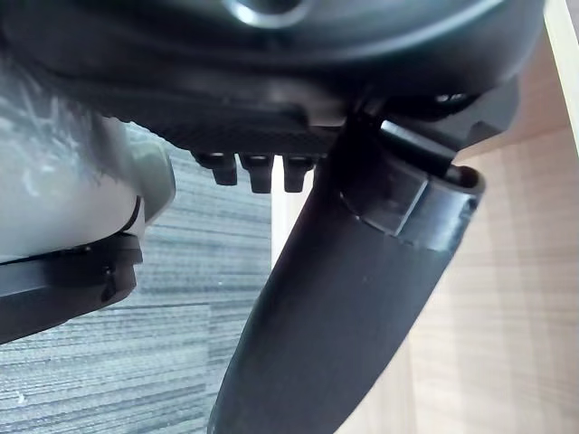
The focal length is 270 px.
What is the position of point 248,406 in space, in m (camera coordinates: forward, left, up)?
(0.059, 0.011, -0.038)

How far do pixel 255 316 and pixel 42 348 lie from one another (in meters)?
0.412

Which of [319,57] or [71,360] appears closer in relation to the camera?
[319,57]

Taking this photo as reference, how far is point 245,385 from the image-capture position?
5.9 centimetres

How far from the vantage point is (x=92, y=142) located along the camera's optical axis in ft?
0.230

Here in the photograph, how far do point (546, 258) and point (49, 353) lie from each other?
742mm

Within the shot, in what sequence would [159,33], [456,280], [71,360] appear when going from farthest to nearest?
[456,280]
[71,360]
[159,33]

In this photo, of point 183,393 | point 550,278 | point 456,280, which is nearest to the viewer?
point 183,393

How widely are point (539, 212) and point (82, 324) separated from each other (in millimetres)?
715

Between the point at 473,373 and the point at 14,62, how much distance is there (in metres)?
0.703

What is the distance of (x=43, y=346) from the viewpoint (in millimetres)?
321

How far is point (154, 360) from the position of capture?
38.8 cm

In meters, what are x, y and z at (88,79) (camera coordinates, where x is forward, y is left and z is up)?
(0.044, 0.034, 0.025)

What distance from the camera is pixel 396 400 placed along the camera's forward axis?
1.894ft

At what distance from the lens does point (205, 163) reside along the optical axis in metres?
0.141

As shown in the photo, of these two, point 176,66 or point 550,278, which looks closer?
point 176,66

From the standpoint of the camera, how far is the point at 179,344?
16.18 inches

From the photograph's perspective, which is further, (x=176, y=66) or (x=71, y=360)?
(x=71, y=360)

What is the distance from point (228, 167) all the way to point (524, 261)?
0.564m

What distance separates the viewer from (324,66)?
4.2 centimetres

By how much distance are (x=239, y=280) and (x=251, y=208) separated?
13.9 centimetres

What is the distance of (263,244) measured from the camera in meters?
0.527

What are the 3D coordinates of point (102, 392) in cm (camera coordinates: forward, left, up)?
(34.8, 25.3, -20.7)
